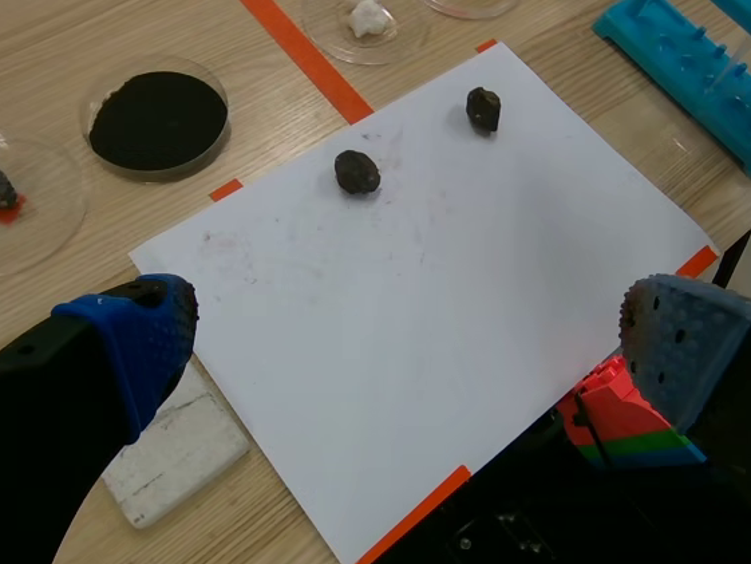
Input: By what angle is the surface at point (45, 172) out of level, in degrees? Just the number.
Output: 0
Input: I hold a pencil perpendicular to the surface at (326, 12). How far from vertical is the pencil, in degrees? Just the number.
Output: 1
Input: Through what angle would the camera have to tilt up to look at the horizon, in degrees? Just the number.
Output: 66
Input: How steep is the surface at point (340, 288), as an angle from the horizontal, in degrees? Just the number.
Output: 0
